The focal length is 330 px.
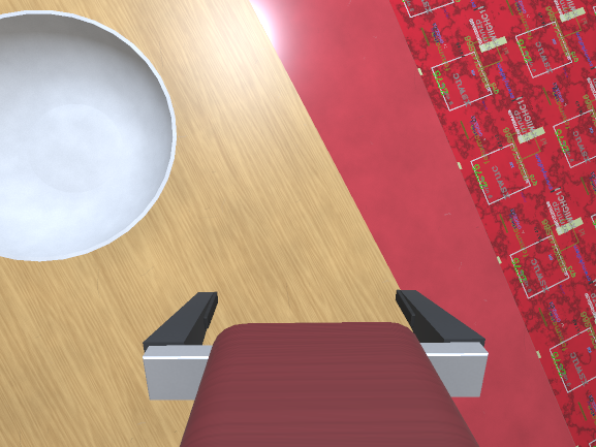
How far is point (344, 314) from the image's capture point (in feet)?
1.059

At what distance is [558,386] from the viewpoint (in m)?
1.108

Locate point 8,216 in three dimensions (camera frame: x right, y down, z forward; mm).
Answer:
(-236, -6, 264)

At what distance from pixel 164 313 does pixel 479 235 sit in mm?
318

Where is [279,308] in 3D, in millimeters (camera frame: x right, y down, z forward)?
(-18, 79, 314)

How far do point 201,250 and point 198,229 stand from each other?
19 mm

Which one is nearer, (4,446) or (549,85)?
(4,446)

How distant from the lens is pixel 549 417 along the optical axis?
352 millimetres

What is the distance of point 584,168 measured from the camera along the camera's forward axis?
1148 millimetres

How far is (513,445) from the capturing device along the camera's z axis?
346mm

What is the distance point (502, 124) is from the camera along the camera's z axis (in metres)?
1.108

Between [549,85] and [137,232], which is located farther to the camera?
[549,85]

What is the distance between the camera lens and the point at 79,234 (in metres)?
0.267

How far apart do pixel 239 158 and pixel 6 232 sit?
194 mm

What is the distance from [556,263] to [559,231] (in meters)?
0.106

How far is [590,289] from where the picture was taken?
3.730 ft

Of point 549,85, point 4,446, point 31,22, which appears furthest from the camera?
point 549,85
